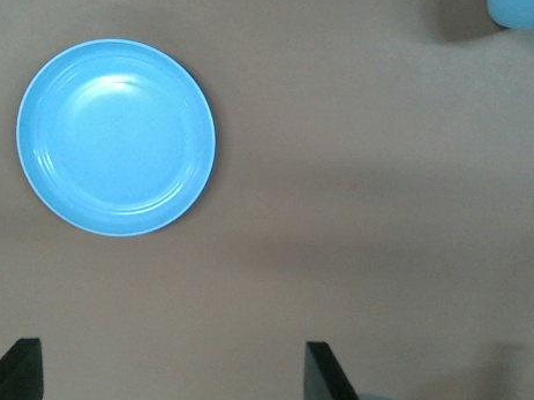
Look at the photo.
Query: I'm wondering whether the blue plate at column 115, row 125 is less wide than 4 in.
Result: No.
